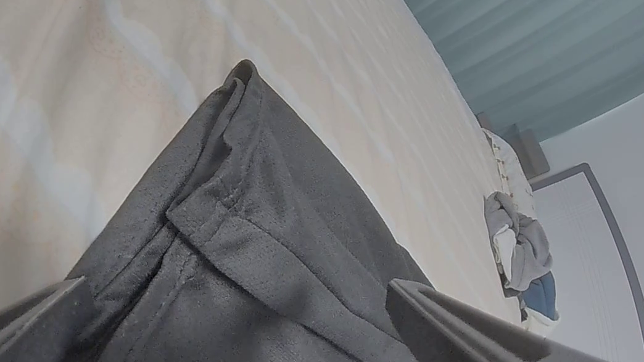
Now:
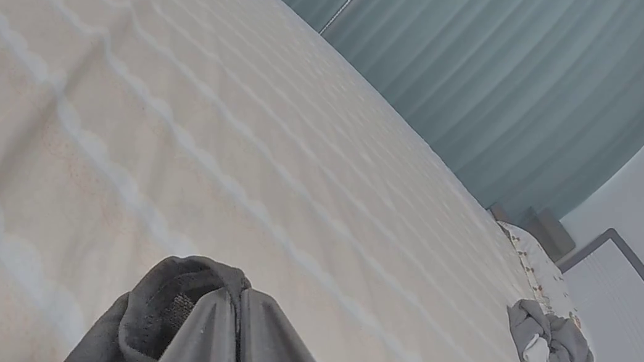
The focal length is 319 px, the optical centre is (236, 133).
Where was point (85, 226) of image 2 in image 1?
[188, 21]
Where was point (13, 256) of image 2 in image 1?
[136, 36]
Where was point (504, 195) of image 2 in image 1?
[493, 107]
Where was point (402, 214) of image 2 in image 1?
[410, 86]
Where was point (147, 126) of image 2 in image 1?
out of view
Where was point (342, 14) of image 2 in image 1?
out of view
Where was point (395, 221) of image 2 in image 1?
[405, 89]
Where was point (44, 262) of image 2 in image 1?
[162, 43]
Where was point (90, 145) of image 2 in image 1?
out of view
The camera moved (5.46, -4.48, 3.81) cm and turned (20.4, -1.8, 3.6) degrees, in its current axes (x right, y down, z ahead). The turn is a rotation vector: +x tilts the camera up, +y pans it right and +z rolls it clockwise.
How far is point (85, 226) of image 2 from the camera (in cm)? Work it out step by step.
In image 1: (188, 21)
Lens distortion: too large to triangulate
Estimated depth ≈ 15.4 cm
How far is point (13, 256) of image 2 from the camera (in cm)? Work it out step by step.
In image 1: (136, 36)
Lens distortion: too large to triangulate
Estimated depth ≈ 12.0 cm
